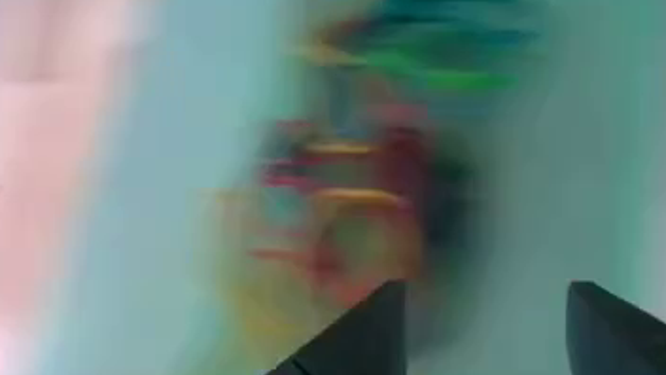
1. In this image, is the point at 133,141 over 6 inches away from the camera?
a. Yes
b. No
a
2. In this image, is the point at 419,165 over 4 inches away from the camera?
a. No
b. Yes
b
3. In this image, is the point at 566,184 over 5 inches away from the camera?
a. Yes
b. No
a
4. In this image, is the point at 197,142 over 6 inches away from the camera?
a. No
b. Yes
b
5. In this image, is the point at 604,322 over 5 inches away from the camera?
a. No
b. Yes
a
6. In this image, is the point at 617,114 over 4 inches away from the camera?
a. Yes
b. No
a
